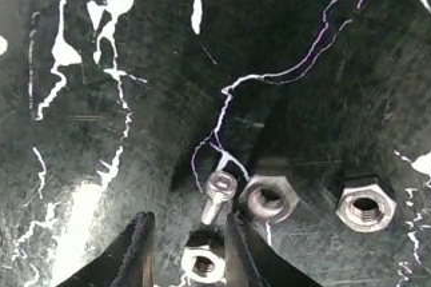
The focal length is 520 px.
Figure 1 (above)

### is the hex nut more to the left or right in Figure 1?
right

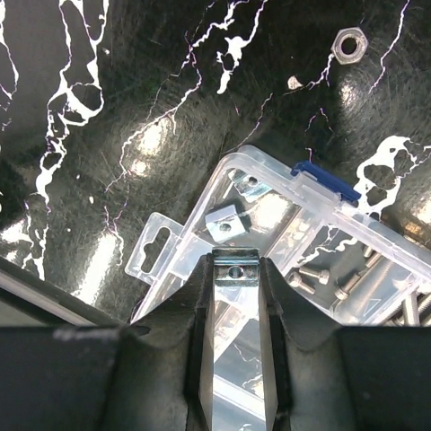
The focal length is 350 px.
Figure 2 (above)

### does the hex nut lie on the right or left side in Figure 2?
right

